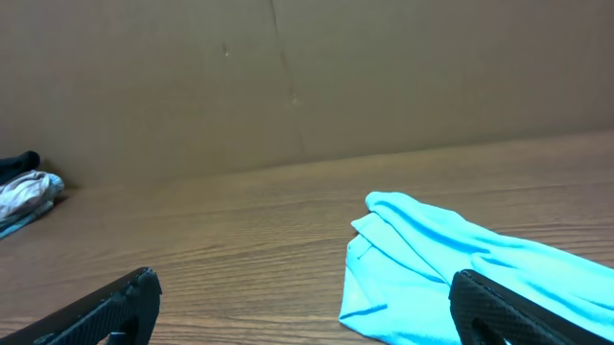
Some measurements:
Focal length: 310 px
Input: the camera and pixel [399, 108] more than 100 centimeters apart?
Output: no
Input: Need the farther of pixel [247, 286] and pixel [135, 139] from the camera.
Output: pixel [135, 139]
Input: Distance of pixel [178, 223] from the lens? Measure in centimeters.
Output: 51.8 centimeters
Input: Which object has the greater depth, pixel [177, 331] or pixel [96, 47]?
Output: pixel [96, 47]
